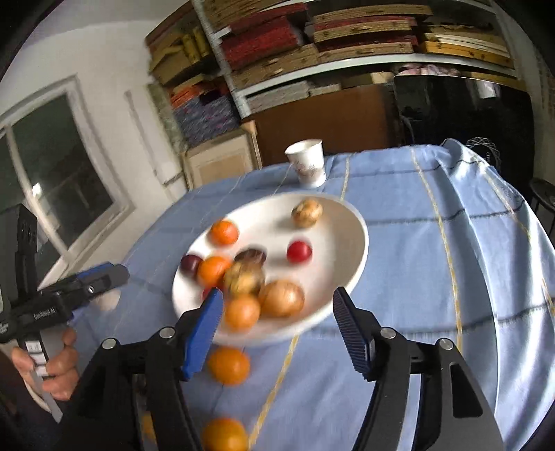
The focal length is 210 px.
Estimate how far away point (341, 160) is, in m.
0.465
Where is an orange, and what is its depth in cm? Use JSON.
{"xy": [213, 269], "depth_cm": 24.7}
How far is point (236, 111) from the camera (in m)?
1.252
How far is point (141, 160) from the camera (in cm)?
120.9
